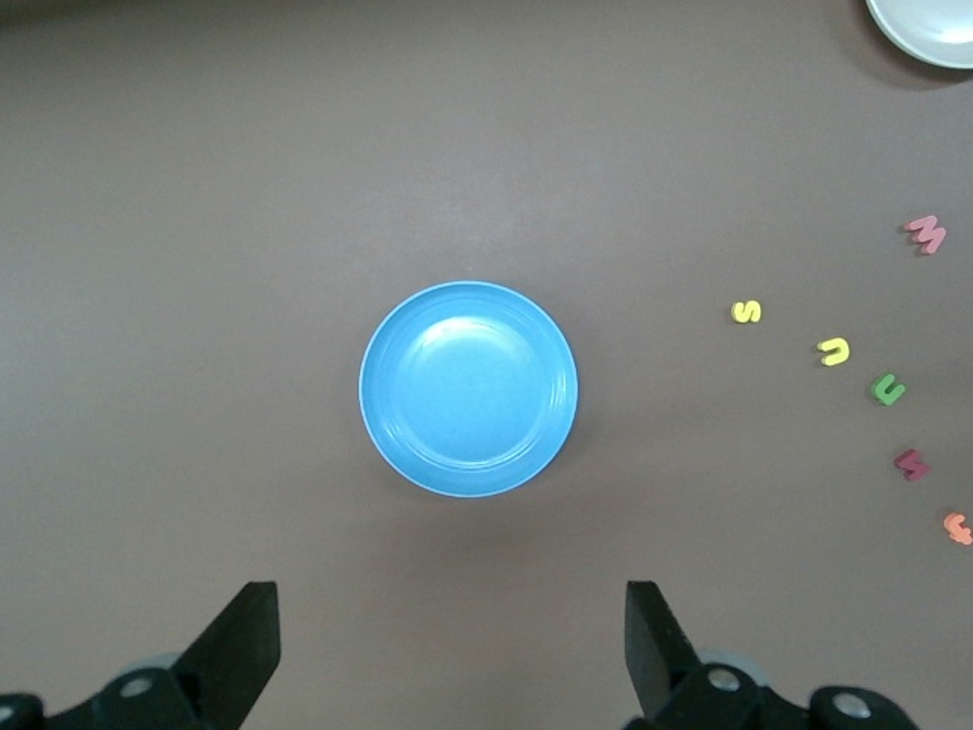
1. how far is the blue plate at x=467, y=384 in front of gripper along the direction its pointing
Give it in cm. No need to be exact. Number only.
39
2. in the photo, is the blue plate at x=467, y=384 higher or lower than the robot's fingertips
higher
